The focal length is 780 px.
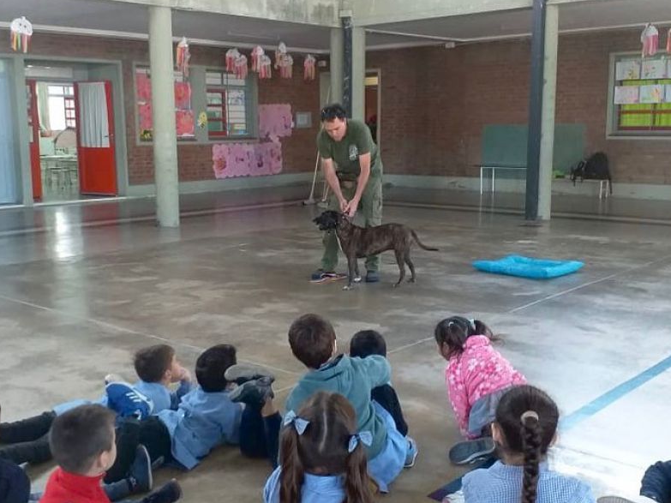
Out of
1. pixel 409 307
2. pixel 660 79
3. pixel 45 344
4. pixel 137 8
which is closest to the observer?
pixel 45 344

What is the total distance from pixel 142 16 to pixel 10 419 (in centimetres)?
971

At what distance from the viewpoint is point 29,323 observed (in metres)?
5.50

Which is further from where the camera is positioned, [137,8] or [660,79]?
[660,79]

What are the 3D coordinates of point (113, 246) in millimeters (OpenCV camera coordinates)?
(-2564, -59, 8929)

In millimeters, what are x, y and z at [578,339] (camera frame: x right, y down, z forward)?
(1561, 568, 5024)

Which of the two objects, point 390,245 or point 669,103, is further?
point 669,103

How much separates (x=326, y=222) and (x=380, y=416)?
11.8 feet

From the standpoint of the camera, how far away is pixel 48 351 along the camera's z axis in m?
4.82

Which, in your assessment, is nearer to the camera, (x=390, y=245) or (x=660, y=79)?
(x=390, y=245)

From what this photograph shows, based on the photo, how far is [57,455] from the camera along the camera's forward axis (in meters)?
2.23

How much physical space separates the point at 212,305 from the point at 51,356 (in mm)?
1532

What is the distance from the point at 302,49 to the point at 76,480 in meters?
16.1

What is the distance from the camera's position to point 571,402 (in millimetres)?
3906

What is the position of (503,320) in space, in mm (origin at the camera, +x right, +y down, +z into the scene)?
(1191, 492, 5526)

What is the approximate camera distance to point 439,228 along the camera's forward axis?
33.9 feet

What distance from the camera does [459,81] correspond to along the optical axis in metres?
16.4

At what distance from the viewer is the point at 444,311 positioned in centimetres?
585

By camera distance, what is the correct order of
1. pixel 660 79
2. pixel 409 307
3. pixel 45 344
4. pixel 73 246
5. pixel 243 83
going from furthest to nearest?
pixel 243 83
pixel 660 79
pixel 73 246
pixel 409 307
pixel 45 344

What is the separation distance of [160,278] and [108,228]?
148 inches

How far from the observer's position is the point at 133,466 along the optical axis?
2988 millimetres

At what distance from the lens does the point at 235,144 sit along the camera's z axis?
55.6ft

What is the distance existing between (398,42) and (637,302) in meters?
11.5
